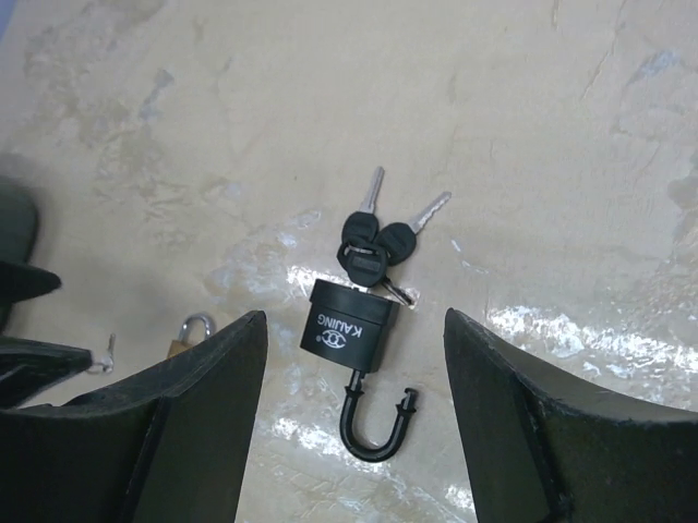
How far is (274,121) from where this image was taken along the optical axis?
0.362 metres

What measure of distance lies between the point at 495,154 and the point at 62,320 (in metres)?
0.416

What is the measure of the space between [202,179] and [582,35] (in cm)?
31.2

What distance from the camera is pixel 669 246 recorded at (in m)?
0.232

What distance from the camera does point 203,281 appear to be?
13.89 inches

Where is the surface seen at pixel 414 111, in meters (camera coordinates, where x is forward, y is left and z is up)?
(0.312, -0.042, 0.114)

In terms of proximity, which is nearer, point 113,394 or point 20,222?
point 113,394

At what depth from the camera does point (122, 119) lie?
0.444 meters

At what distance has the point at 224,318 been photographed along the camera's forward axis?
336 millimetres

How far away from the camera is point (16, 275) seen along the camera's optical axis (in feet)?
0.961

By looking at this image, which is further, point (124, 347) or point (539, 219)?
point (124, 347)

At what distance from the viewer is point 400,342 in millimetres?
278

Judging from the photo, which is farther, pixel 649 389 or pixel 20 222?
pixel 20 222

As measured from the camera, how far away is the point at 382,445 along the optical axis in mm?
267

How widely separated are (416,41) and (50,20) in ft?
1.706

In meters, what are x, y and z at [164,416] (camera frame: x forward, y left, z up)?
(0.072, 0.033, -0.025)

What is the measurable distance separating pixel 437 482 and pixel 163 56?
0.469m

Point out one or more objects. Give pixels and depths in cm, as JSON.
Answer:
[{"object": "black-headed keys", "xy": [381, 236], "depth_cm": 29.0}, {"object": "black padlock", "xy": [348, 326], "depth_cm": 26.6}]
